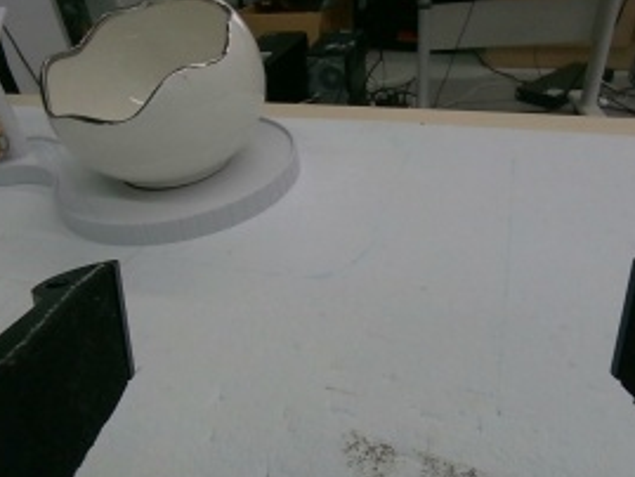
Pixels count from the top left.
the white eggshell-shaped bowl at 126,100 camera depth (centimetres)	35.8
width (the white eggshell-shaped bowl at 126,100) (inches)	4.9
